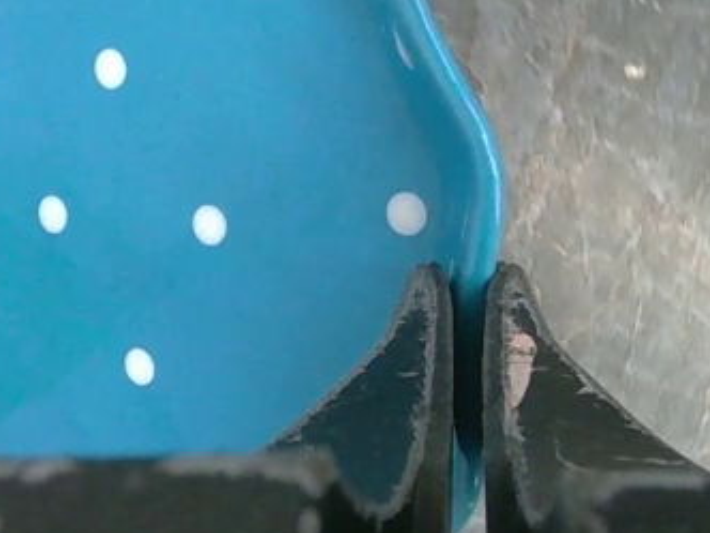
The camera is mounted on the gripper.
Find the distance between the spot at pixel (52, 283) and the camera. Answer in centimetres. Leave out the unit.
19.1
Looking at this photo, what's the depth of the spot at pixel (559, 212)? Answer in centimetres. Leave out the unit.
23.7
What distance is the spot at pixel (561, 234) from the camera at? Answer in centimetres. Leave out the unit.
23.7
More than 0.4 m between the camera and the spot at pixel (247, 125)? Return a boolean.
false
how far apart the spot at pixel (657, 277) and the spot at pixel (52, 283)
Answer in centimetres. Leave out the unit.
14.5
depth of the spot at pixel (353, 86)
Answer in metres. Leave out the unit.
0.158
